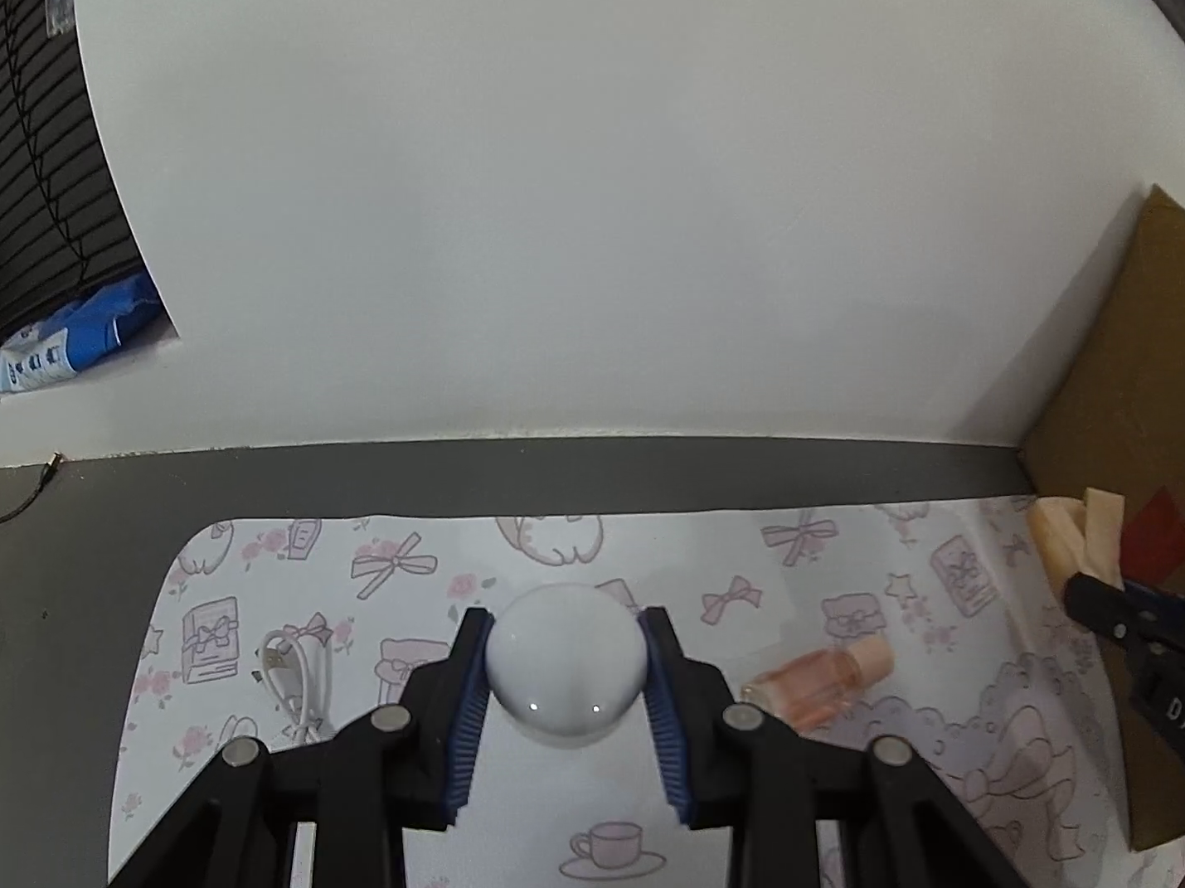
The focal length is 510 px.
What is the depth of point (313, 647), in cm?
19.1
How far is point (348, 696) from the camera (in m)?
0.18
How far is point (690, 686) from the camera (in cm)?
8.7
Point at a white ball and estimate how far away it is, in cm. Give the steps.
Pixel: (565, 653)
Opposite edges: (495, 624), (636, 694)
Size in the image = √((636 − 495)² + (694 − 624)²) = 157 px
True size ≈ 3.6 cm
Depth = focal length × true size ÷ size in the image = 510 × 3.6 ÷ 157 = 11.7 cm
